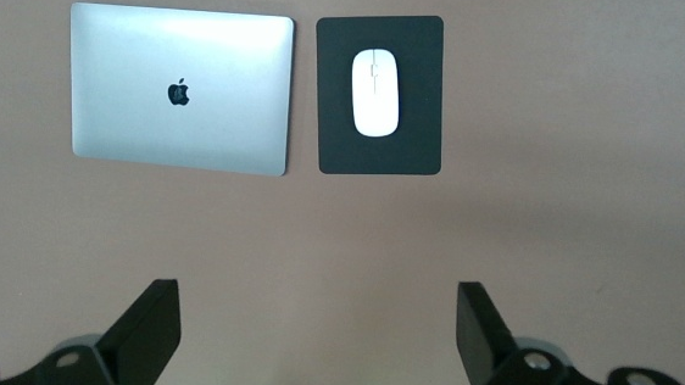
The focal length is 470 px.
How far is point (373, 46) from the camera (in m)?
0.616
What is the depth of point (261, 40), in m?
0.616
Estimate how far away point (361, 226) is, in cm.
65.3
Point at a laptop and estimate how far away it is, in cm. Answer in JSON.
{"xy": [179, 87], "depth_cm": 63.4}
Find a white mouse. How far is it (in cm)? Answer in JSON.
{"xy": [374, 68], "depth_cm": 60.1}
